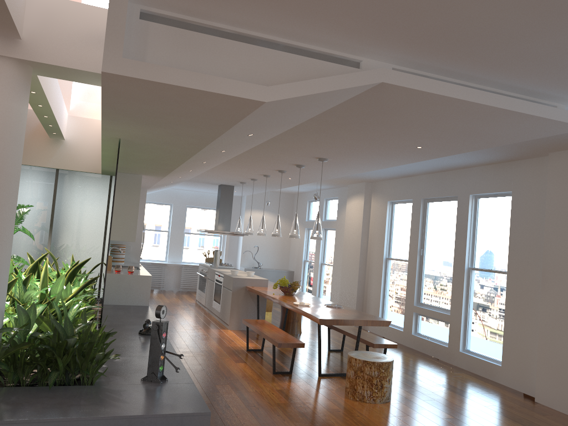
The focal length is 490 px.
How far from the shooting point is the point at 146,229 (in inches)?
481

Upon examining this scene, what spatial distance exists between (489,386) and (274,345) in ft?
8.47

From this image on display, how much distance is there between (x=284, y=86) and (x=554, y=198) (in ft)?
12.8

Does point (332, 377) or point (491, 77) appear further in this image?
point (332, 377)

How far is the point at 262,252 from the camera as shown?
41.3 feet

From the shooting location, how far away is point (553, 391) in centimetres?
510

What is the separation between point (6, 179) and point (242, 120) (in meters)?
1.66

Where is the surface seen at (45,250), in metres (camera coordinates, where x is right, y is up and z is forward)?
(-3.55, -0.57, 7.33)

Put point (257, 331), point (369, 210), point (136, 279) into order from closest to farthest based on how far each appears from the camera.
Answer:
1. point (257, 331)
2. point (136, 279)
3. point (369, 210)

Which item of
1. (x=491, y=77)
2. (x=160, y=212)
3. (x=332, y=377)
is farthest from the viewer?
(x=160, y=212)

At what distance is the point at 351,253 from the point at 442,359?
2.99 m

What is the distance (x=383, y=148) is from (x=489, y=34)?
242 cm

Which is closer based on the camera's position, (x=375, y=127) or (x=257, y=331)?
(x=375, y=127)

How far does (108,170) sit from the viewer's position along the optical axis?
22.6 ft

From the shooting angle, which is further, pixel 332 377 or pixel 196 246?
pixel 196 246

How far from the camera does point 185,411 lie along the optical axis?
3.11m

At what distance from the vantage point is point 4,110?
3330 millimetres

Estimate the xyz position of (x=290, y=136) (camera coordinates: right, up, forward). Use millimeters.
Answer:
(63, 758, 4855)

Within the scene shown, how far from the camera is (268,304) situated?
396 inches

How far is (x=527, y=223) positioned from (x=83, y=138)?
626 centimetres

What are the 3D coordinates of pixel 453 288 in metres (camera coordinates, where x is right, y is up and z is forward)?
(2.36, -1.05, 6.86)

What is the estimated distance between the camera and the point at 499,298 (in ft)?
20.2

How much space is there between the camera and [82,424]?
9.42ft
